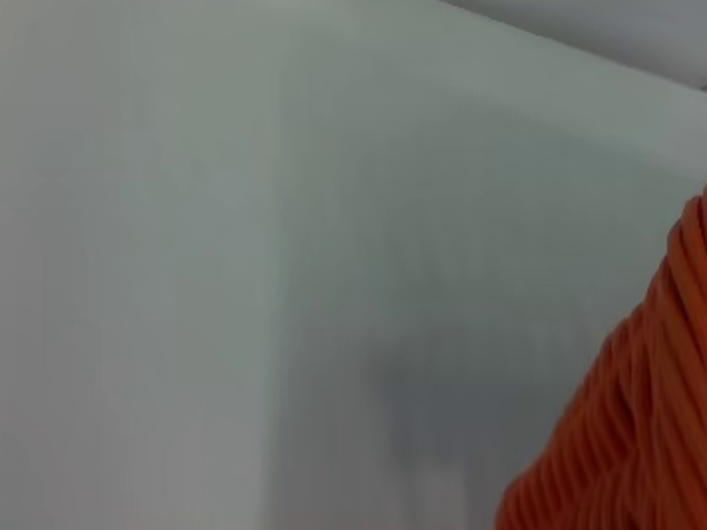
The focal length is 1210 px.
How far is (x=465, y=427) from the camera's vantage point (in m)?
0.36

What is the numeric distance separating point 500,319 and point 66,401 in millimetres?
143

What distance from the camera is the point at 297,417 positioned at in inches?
12.99

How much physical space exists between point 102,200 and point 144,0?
0.236 feet

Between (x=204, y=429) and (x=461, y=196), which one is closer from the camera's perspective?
(x=204, y=429)

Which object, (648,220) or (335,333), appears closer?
(335,333)

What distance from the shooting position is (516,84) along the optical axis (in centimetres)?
43.1

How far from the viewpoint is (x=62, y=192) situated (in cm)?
32.4

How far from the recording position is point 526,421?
36.9cm

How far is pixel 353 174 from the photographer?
376mm

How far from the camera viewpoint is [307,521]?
31.8cm

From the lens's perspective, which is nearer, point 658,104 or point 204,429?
point 204,429

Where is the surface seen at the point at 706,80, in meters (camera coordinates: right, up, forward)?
(0.140, 0.074, 0.482)

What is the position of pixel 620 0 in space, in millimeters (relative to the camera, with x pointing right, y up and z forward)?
(97, 96, 438)

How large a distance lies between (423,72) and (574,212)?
0.07m

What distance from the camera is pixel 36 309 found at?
306 millimetres

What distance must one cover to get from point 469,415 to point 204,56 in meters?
0.13

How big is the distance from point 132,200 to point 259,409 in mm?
67

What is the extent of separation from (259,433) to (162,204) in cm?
7.0

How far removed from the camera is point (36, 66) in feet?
1.11

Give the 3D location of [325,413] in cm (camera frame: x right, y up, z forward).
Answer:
(-0.8, -4.1, 33.5)
